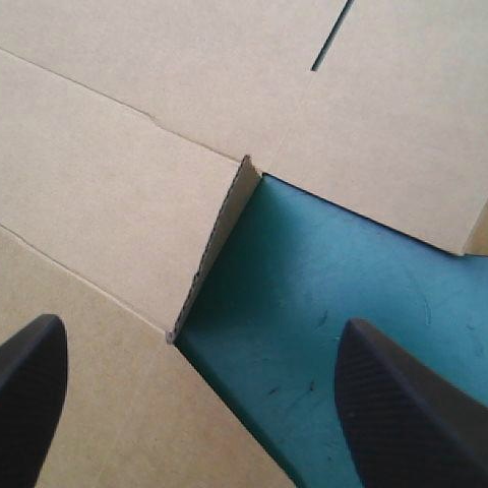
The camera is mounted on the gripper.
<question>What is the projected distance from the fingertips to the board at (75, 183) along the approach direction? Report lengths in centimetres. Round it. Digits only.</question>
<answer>20</answer>
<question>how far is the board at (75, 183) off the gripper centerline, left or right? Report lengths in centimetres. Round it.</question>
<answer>left by 8</answer>
